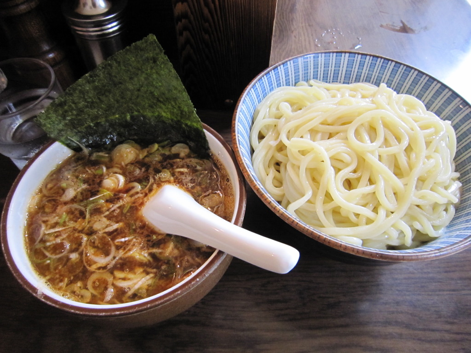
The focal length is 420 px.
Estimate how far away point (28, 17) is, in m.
0.353
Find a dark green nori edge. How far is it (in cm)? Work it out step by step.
Position in the image: (126, 103)
Edge pixels: (37, 117), (188, 98)
Size in pixels = sqrt((188 - 37)^2 + (117 - 98)^2) = 152 px
Real size: about 10.8 cm
Depth = focal length * real size / size in pixels = 420 * 10.8 / 152 = 29.8 cm
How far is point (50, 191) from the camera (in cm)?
29.0
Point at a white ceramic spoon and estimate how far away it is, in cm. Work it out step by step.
Position in the image: (215, 230)
Edge pixels: (148, 202), (293, 265)
Size in pixels = sqrt((293 - 148)^2 + (265 - 202)^2) = 158 px
Real size: about 9.3 cm
Depth = focal length * real size / size in pixels = 420 * 9.3 / 158 = 24.7 cm
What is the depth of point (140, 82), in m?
0.295
